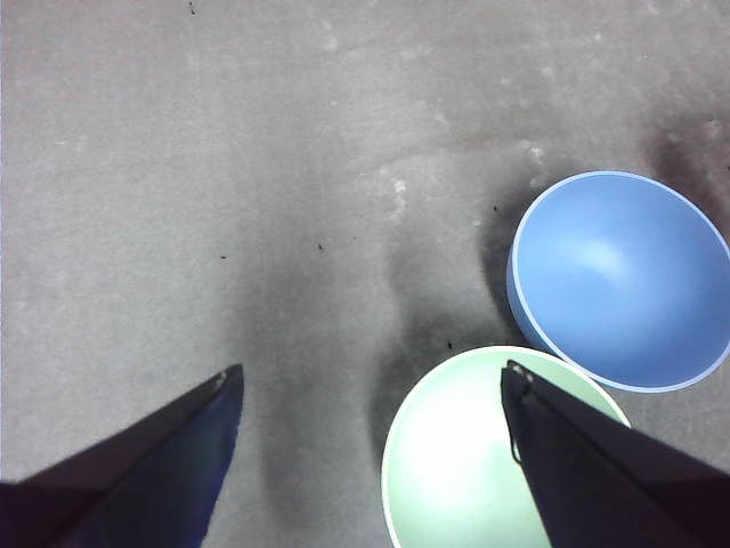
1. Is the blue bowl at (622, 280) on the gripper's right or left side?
Right
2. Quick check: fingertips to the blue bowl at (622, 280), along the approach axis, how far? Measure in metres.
~0.25 m
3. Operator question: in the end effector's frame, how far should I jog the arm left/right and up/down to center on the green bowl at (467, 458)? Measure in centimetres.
Right by 6 cm, then down by 16 cm
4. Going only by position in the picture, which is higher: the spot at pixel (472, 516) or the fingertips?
The fingertips
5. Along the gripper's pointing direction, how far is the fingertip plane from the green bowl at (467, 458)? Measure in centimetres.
~17 cm
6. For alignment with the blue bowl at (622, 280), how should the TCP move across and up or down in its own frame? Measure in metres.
Right by 0.19 m, then down by 0.07 m
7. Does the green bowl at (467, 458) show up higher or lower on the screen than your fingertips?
Lower
